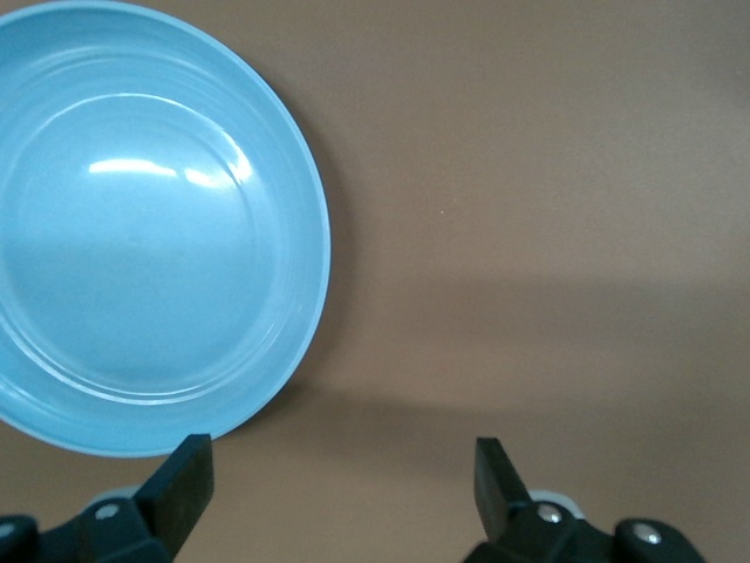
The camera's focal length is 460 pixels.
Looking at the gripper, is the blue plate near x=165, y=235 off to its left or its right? left
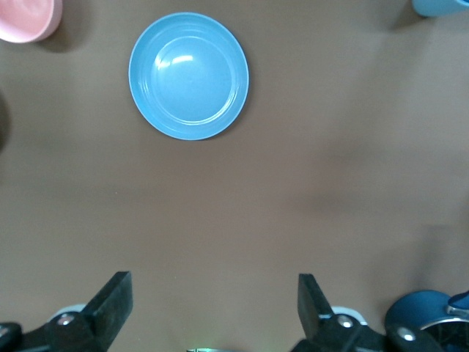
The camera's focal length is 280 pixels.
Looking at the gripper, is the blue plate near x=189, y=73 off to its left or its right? left
